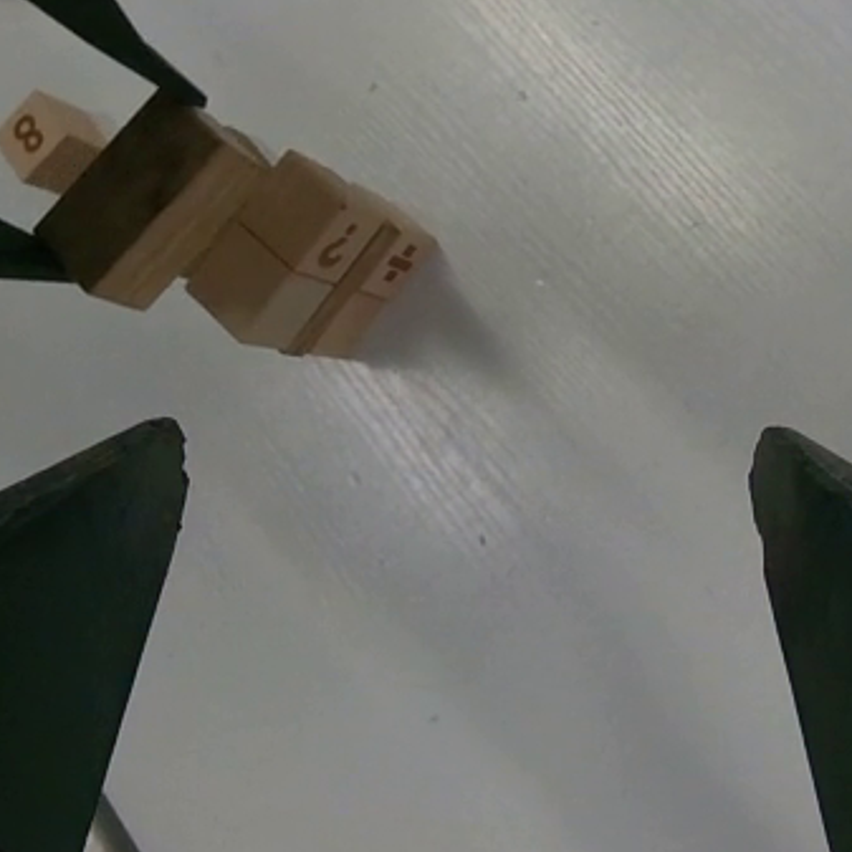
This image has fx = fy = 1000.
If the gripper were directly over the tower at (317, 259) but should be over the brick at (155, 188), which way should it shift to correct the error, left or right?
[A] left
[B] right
A

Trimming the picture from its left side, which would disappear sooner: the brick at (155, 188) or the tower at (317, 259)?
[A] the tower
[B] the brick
B

